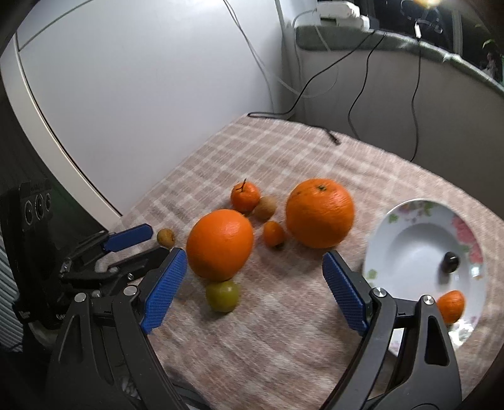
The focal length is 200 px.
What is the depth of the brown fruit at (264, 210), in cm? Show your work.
True size ≈ 3.2 cm
Opposite edges: (259, 219), (272, 196)
Size in pixels = √((272 - 259)² + (219 - 196)²) = 26 px
Depth = focal length · true size / size in pixels = 200 · 3.2 / 26 = 24.6 cm
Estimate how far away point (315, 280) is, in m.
0.176
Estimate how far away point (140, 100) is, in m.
0.267
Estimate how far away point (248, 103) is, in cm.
46.8
